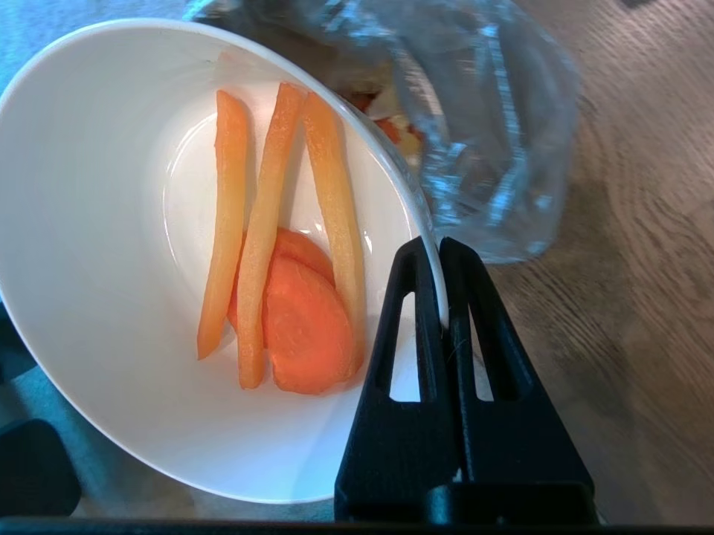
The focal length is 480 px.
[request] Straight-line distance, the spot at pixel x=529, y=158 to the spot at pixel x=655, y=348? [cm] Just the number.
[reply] 24.1
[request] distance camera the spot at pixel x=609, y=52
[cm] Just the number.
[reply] 42.9
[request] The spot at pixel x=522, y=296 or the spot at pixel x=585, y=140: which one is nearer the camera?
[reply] spot at pixel x=585, y=140
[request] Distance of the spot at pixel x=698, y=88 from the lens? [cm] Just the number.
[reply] 40.4
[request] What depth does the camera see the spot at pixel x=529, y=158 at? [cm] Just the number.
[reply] 47.5
